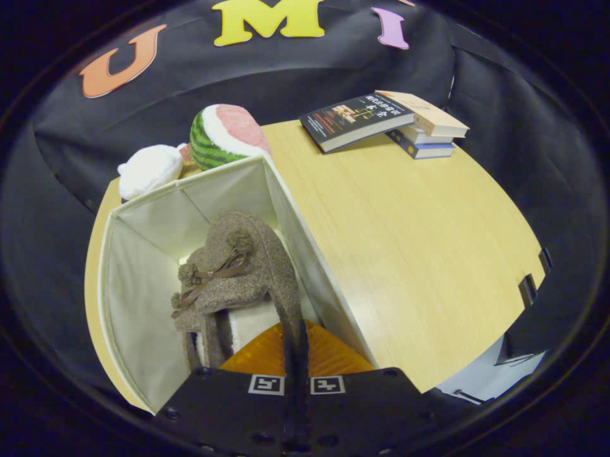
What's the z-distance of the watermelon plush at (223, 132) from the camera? 29.5 cm
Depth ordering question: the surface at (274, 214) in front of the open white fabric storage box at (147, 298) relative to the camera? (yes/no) No
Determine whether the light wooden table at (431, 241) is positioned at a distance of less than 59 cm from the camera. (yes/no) Yes
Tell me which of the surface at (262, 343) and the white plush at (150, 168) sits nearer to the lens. The surface at (262, 343)
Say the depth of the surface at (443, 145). 41.3 cm
